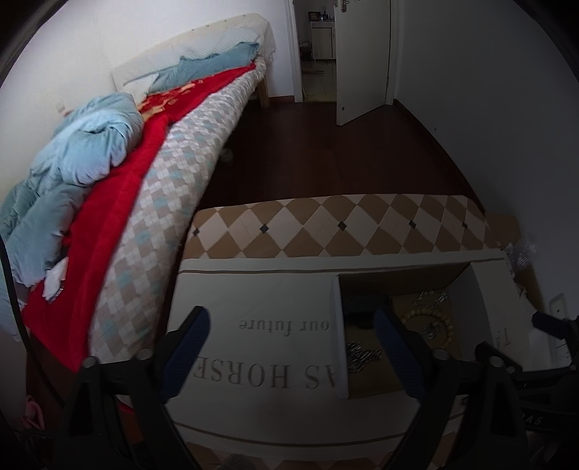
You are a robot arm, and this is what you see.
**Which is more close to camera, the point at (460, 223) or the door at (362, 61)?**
The point at (460, 223).

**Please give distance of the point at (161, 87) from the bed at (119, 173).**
1371 mm.

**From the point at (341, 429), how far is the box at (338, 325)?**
135 mm.

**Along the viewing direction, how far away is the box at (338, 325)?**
188 mm.

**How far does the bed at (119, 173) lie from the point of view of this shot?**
426 mm.

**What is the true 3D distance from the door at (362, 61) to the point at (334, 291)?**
1691 mm.

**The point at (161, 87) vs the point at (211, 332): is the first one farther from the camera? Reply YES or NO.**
YES.

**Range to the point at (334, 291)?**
208 mm.

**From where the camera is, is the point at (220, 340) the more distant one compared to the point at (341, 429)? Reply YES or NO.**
YES.

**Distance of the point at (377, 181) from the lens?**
1048 mm.

